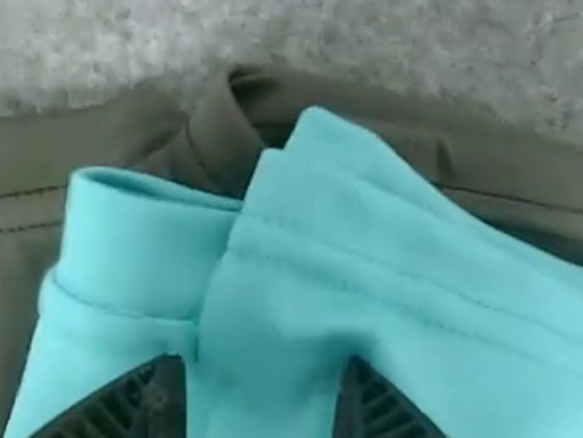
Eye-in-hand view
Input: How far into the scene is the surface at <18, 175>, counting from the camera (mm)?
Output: ~147 millimetres
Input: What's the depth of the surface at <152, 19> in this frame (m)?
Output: ~0.163 metres
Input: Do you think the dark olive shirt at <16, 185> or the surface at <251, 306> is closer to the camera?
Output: the surface at <251, 306>
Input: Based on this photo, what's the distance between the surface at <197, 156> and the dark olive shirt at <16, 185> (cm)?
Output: ~4.0 centimetres
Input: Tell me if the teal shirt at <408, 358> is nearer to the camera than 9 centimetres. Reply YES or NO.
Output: NO
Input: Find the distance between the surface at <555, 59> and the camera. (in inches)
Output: ~7.1 inches
